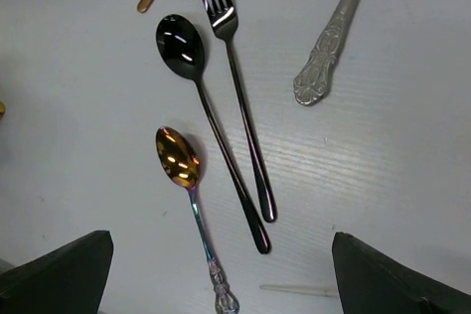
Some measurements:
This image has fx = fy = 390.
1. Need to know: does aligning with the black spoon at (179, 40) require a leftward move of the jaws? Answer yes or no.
yes
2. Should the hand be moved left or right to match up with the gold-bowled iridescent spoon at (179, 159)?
left
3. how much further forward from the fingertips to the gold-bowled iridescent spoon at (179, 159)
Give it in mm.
138
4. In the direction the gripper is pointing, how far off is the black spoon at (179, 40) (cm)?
21.1
